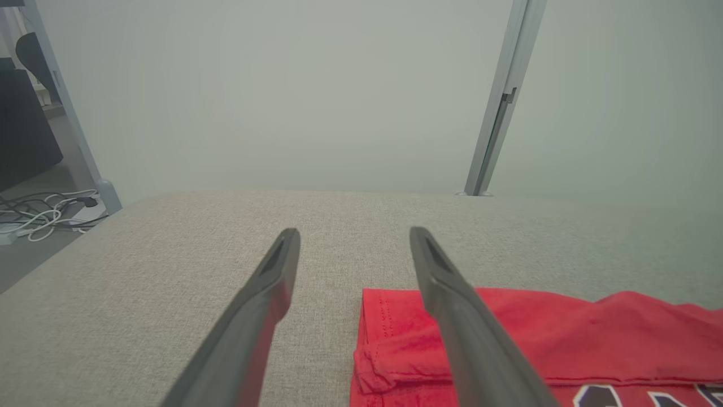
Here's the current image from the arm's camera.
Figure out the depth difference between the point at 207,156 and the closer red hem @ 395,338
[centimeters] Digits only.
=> 55.1
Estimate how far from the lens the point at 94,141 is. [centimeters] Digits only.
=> 69.7
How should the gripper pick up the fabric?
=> Pinch a raised fold or edge gently between the fingers and lift slowly so it doesn't snag.
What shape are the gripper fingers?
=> Long and tapered, with rounded tips
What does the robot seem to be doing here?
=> It looks like it's handling or folding a piece of cloth on a flat surface.
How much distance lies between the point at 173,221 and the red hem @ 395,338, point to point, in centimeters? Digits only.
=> 31.9
